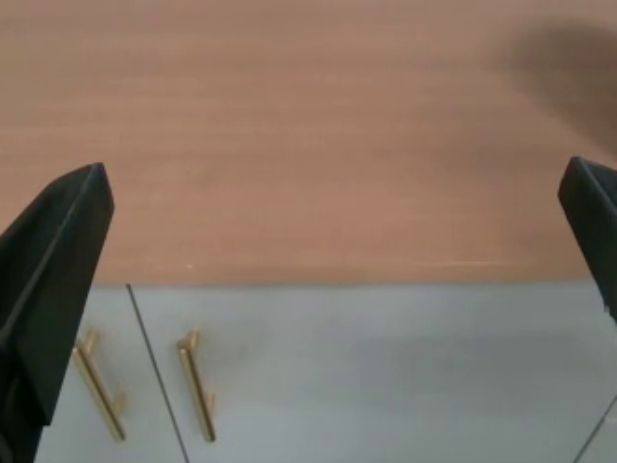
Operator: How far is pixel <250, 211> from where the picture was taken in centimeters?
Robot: 43.1 centimetres
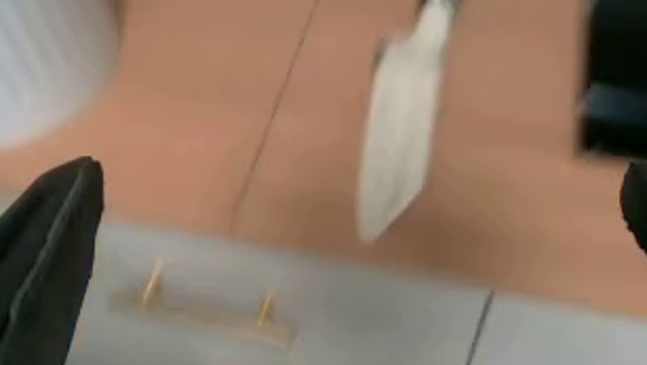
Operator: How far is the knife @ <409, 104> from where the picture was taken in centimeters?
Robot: 44.6 centimetres
